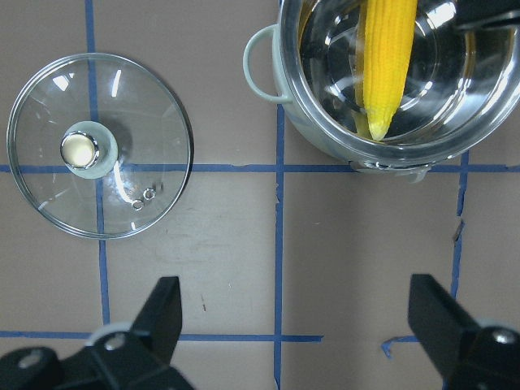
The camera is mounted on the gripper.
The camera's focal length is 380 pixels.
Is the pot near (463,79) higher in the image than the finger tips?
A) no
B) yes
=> B
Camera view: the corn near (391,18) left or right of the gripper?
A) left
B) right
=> B
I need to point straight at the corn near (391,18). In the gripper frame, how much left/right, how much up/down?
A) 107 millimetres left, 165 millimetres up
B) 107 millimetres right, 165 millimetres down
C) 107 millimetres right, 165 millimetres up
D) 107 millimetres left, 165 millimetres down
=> C
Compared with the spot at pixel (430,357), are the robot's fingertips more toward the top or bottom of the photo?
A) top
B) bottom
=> A
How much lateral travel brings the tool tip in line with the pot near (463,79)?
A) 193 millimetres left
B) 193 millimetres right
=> B
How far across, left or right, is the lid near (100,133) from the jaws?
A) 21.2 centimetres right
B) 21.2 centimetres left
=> B
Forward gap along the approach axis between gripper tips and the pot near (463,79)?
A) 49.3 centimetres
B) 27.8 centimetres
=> B
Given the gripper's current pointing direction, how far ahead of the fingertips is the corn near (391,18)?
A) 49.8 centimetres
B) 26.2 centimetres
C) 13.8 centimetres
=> B
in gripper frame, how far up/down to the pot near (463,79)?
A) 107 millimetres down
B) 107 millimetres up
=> B
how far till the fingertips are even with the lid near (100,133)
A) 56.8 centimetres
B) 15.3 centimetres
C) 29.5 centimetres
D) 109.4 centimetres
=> C
